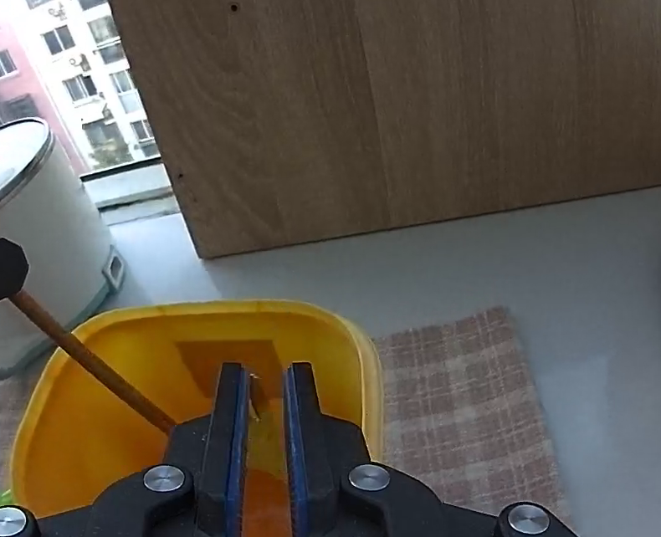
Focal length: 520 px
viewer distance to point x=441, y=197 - 42 centimetres.
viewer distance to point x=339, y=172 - 40 centimetres.
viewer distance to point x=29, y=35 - 42 centimetres.
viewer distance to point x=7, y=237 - 33 centimetres.
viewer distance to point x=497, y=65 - 35 centimetres.
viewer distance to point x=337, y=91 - 36 centimetres.
